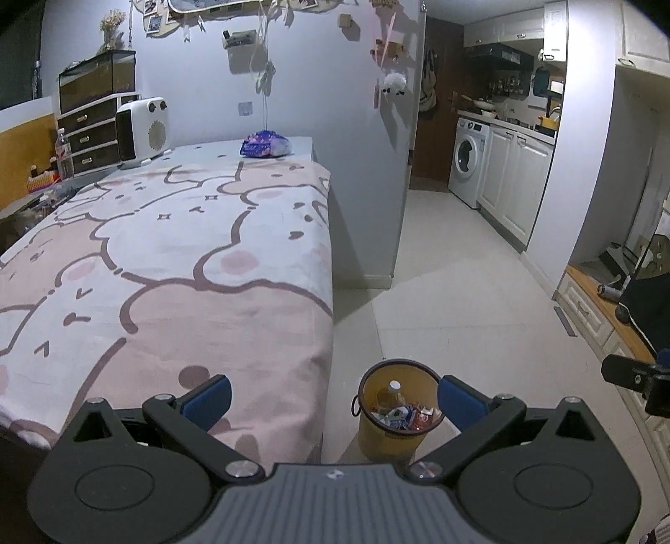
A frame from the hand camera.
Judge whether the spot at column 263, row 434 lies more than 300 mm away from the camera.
No.
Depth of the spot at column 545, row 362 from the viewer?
1221 mm.
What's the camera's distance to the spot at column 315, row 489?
55 mm.
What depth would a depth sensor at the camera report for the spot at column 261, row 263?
336 mm.
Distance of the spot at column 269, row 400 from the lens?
198 mm.
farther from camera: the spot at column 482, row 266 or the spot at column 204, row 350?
The spot at column 482, row 266.
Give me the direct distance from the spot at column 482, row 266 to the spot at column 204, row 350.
1963 mm.
